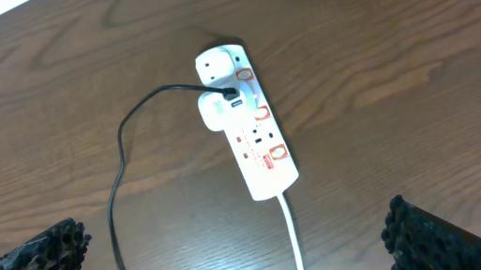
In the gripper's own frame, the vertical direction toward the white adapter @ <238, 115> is down.
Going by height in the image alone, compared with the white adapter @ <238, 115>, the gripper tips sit lower.
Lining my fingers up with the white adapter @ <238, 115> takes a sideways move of 0.018 metres to the right.
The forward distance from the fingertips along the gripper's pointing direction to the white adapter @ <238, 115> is 0.263 metres.
